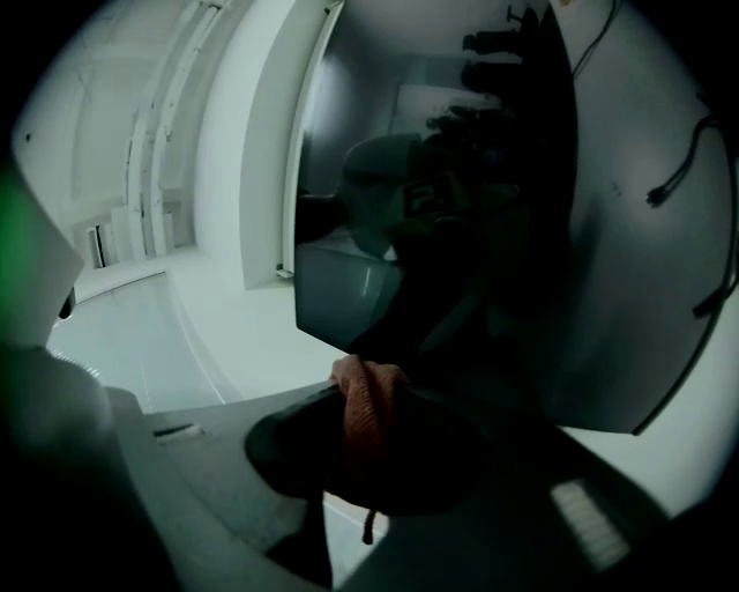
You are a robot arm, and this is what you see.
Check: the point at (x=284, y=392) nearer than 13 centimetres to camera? no
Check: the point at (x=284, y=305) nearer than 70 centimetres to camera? yes
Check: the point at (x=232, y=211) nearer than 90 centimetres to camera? yes
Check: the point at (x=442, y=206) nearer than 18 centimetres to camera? yes
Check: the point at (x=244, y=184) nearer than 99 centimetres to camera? yes
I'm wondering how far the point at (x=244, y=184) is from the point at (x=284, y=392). 62.5 centimetres
